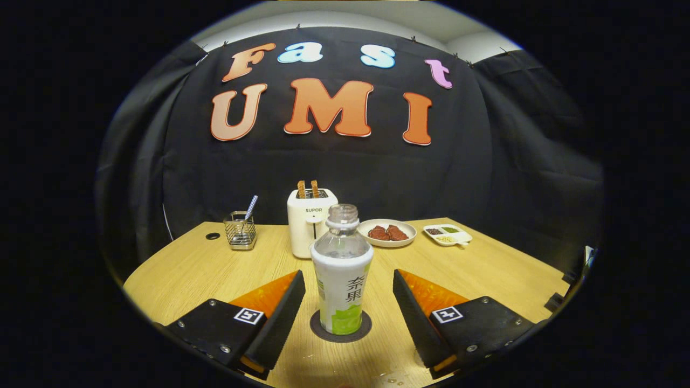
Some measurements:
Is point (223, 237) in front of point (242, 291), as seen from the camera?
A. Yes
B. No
B.

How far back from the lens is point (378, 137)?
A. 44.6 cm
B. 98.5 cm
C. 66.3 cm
C.

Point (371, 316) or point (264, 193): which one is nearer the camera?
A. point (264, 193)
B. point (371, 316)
B.

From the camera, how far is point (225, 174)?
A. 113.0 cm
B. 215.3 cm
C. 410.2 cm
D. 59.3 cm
D.

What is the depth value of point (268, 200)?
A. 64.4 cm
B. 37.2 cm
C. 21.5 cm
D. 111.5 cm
A.

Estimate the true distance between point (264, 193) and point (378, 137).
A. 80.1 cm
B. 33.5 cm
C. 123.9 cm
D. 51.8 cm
D.

